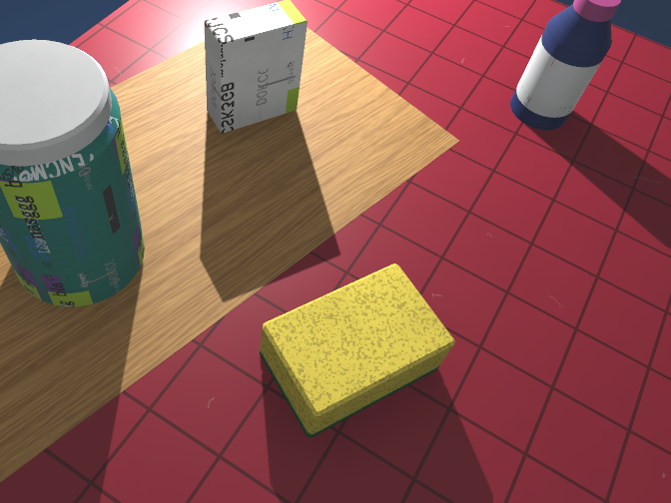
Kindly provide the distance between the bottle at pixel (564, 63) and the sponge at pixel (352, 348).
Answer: 295 mm
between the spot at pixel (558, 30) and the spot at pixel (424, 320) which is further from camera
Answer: the spot at pixel (558, 30)
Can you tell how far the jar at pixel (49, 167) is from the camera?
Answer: 308 mm
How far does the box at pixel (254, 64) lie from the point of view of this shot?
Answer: 477 mm
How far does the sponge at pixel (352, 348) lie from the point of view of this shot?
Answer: 383 mm
